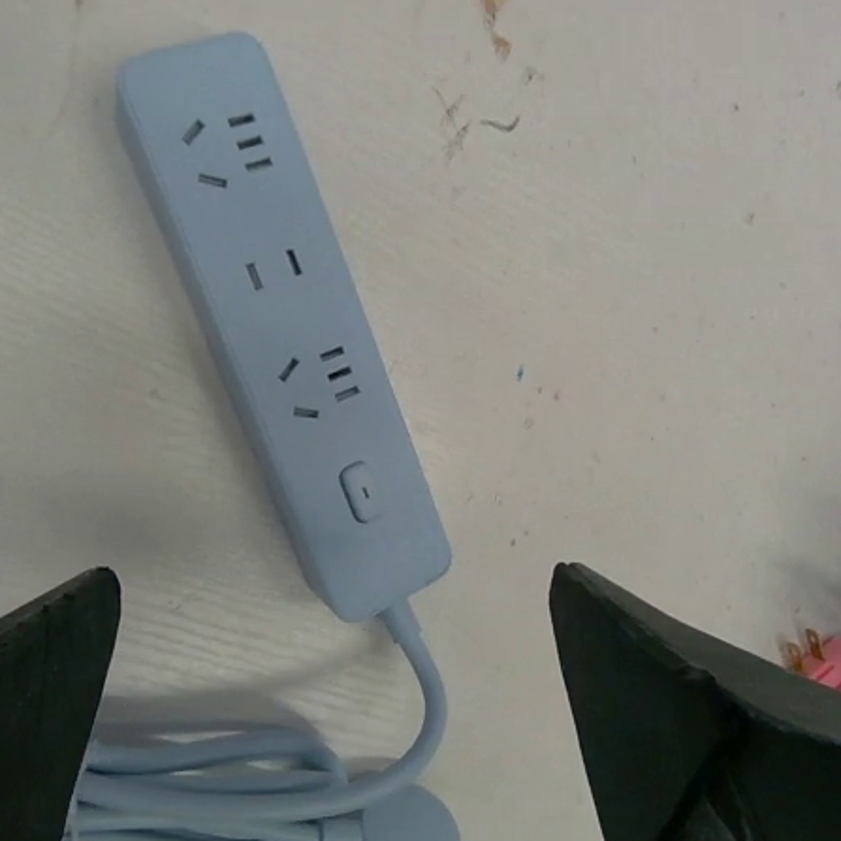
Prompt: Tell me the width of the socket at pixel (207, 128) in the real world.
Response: Approximately 2 inches.

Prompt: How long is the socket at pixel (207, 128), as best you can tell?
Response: Approximately 7 inches.

